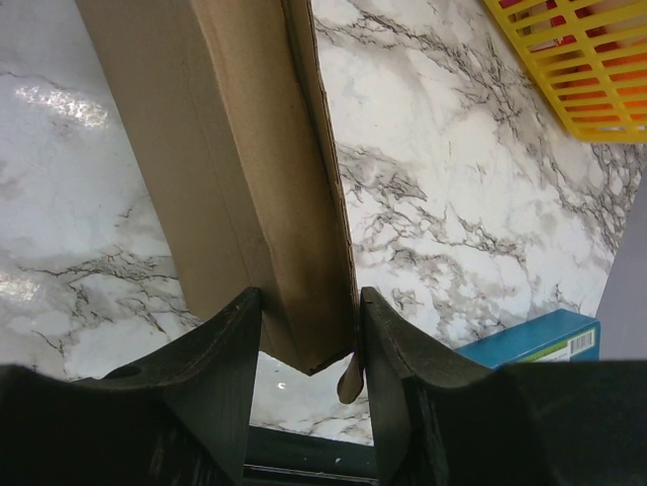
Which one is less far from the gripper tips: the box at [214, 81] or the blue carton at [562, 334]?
the box
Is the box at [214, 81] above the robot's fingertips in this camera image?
yes
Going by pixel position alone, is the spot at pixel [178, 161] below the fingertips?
no
